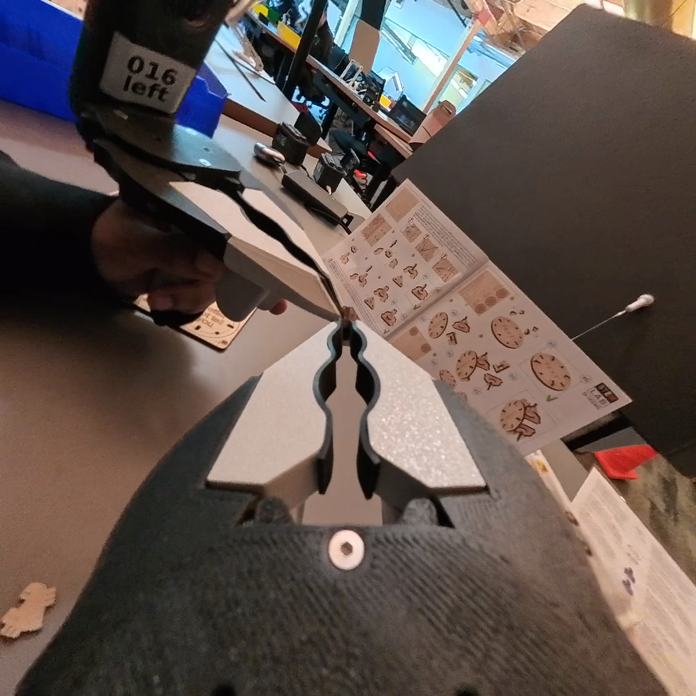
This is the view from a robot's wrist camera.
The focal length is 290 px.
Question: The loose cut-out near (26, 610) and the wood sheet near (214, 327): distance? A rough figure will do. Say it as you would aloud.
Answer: nineteen centimetres

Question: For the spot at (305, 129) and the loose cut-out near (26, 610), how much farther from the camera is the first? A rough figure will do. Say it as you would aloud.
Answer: fifty-five centimetres

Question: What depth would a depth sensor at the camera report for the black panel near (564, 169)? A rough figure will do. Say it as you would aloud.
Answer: thirty-two centimetres

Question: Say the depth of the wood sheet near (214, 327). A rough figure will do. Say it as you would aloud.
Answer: twenty-seven centimetres

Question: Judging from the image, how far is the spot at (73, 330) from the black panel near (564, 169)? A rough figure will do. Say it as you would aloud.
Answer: forty-eight centimetres

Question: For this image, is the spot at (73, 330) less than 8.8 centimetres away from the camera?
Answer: no

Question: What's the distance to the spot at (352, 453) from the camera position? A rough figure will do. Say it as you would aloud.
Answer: twenty-six centimetres

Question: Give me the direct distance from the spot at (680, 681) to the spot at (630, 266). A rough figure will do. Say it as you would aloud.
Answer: forty-one centimetres

